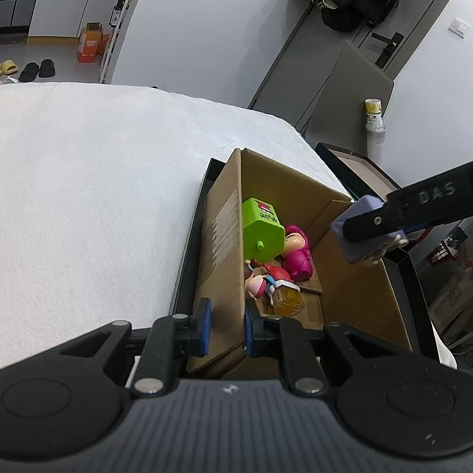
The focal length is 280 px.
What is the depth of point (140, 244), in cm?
26.0
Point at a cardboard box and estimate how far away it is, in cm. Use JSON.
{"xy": [357, 297], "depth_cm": 24.1}
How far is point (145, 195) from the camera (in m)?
0.308
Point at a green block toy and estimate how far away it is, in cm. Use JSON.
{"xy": [264, 234], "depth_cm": 26.2}
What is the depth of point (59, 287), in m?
0.195
